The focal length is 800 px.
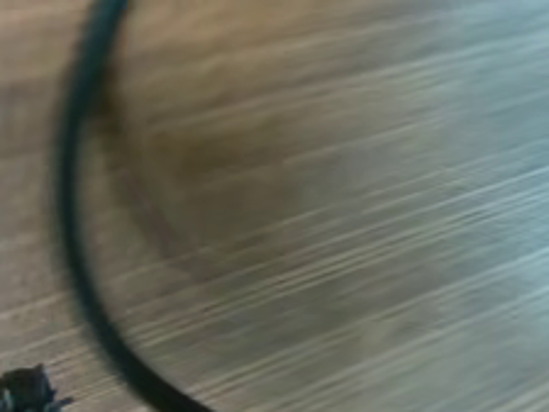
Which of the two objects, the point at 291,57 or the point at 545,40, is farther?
the point at 545,40

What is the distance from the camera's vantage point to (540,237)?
220mm

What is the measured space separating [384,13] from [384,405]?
0.347 ft

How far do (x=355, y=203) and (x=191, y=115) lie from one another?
46 millimetres

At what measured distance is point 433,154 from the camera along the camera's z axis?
199mm

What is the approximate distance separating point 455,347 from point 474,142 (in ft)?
0.195

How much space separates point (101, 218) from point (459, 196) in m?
0.089

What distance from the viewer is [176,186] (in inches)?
7.05

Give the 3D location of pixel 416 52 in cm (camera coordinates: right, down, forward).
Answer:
(3.4, -3.7, 18.8)

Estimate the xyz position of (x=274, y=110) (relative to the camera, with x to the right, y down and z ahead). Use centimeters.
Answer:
(0.1, -2.1, 18.1)

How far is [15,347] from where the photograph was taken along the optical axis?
17.9cm

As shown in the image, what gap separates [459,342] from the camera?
22.1 centimetres

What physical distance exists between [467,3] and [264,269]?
0.266 ft

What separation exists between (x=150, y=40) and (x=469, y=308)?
0.113 meters

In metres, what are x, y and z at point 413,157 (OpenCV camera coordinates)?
(0.035, -0.012, 0.197)

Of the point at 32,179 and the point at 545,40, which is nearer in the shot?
the point at 32,179

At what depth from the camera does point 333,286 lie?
0.201 meters

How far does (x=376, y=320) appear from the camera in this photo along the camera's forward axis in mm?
209

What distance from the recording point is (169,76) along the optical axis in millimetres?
171

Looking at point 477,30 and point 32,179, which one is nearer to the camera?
point 32,179

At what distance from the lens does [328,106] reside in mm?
185
